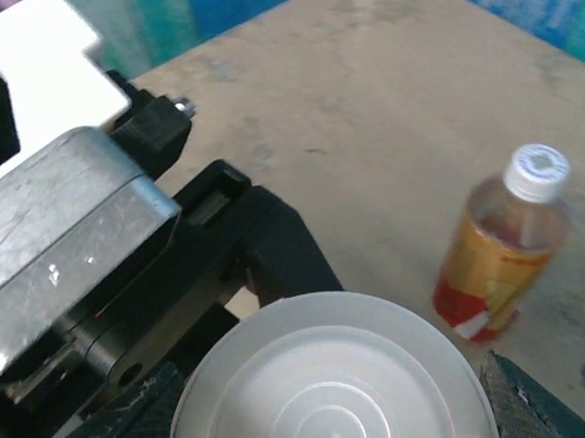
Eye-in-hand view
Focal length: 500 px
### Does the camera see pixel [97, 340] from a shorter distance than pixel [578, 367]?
Yes.

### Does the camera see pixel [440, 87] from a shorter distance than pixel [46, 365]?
No.

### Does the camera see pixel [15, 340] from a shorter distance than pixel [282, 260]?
Yes.

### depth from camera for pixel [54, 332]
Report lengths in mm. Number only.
84

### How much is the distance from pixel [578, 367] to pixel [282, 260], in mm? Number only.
341

